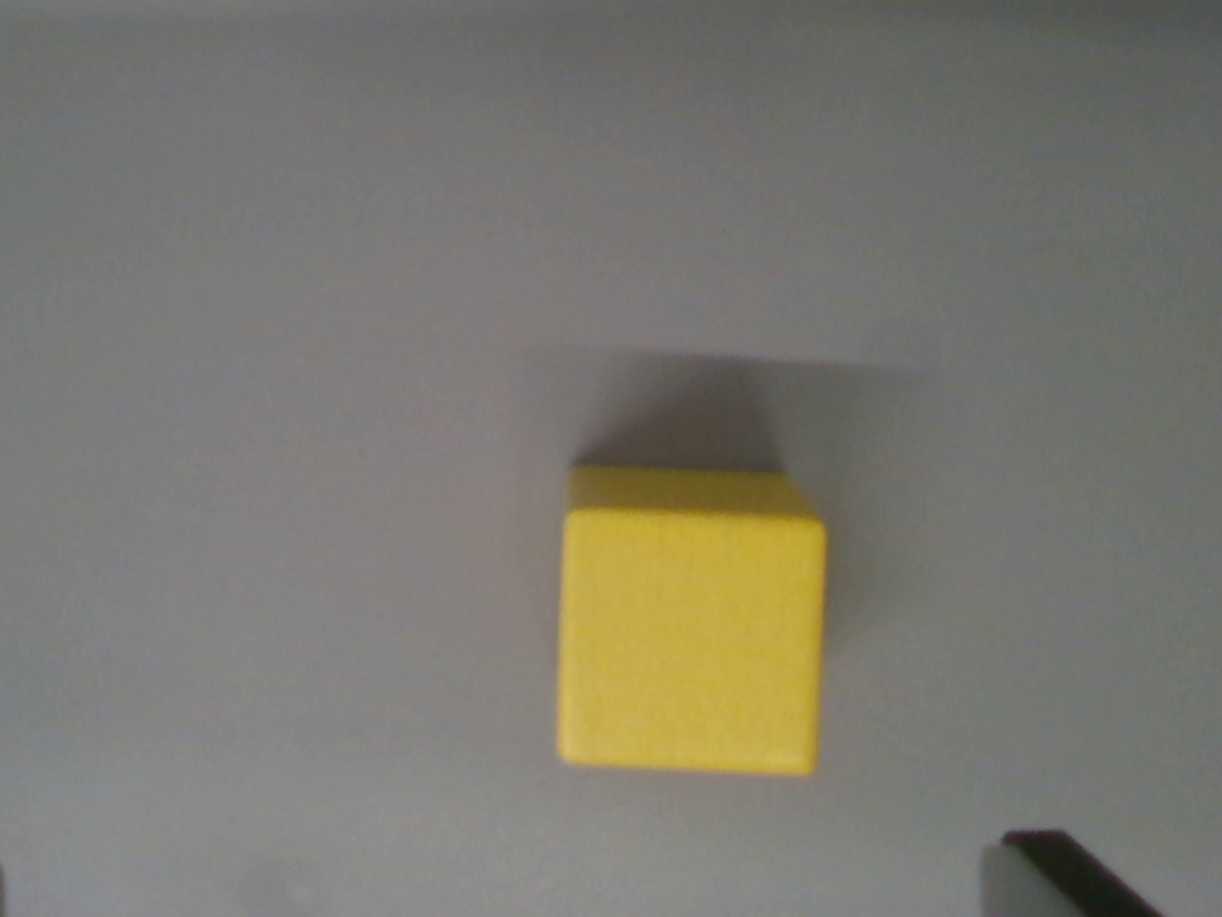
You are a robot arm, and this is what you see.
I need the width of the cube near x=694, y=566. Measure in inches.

Something like 1.7 in.

